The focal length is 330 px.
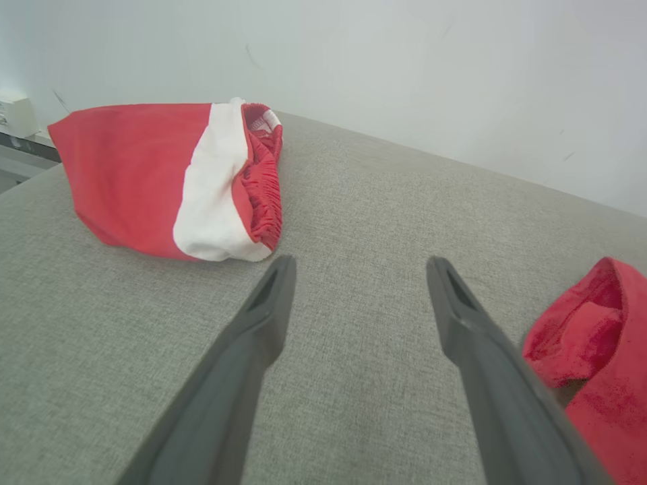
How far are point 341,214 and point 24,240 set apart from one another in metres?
0.213

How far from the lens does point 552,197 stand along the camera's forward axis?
349mm

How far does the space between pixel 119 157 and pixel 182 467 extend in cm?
23.6

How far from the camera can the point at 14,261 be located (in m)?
0.203

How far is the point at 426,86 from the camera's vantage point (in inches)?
20.94

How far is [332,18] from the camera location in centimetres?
51.9

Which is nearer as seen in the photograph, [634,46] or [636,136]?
[634,46]

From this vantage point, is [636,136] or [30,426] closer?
[30,426]

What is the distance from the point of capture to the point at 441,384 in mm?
163

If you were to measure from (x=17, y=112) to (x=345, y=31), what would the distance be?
0.748 m

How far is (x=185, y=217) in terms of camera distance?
0.186 meters

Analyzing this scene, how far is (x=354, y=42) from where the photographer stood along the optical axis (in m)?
0.529

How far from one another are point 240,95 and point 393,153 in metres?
0.386

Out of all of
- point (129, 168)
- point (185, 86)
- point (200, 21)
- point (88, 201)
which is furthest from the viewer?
point (185, 86)

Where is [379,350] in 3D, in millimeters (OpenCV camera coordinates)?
(31, 59, 174)

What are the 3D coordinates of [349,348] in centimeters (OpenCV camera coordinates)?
(1.4, 5.8, 17.4)

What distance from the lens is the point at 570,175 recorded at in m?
0.536

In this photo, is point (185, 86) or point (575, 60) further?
point (185, 86)

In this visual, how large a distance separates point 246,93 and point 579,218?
56.9cm

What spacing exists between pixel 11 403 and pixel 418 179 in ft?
1.080

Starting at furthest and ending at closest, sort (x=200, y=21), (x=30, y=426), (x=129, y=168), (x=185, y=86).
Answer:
1. (x=185, y=86)
2. (x=200, y=21)
3. (x=129, y=168)
4. (x=30, y=426)

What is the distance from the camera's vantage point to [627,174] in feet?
1.663

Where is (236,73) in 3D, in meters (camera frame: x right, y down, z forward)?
(-0.156, -0.307, 0.608)
